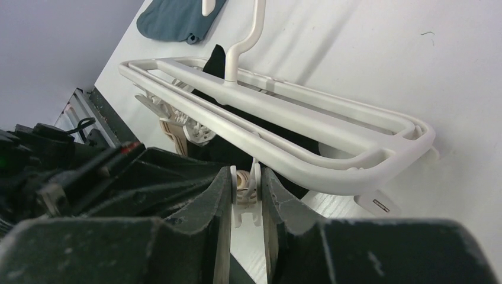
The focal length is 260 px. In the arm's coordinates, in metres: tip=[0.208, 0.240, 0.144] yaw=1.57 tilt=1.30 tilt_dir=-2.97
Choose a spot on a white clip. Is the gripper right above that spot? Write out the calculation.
White clip: at (244, 198)
Where the gripper would land: (318, 201)
Error right in the image ~ -0.001 m
Error up in the image ~ -0.016 m
Image right, in the arm's axes = (cos(yaw), sin(yaw)) = (cos(1.57), sin(1.57)) = (0.001, 1.000)
Image up, in the arm's axes = (-sin(yaw), cos(yaw)) = (-1.000, 0.001)
Move = error right * image right + error up * image up = -0.001 * (0.001, 1.000) + (-0.016) * (-1.000, 0.001) = (0.016, -0.001) m
New position = tip + move = (0.208, 0.240) + (0.016, -0.001) = (0.224, 0.239) m
Distance to move = sqrt(0.016**2 + (-0.001)**2) = 0.016 m
Lined up (within 0.02 m)? 0.016 < 0.02, so yes
